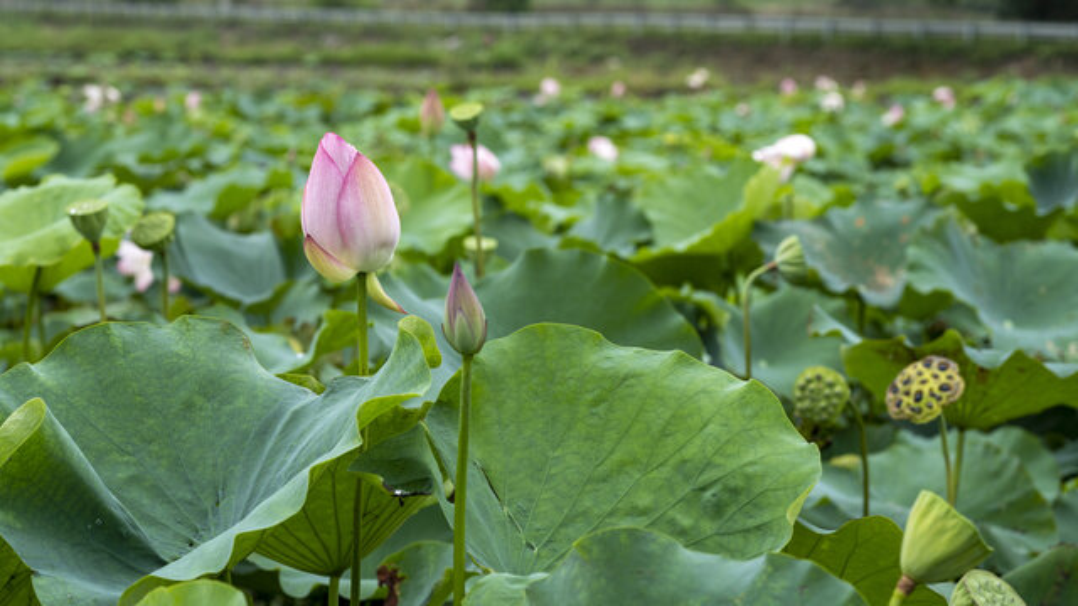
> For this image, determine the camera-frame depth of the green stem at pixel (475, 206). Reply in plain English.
Its depth is about 2.21 m.
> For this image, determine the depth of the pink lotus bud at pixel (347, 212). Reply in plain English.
Depth: 1.40 m.
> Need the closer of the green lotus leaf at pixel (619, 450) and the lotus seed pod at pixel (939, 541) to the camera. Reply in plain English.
the lotus seed pod
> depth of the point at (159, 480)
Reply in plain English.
Around 1.36 m.
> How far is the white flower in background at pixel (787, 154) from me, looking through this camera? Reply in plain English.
The depth is 2.87 m.
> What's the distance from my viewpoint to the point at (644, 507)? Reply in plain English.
The camera is 1.35 m from the point at (644, 507).
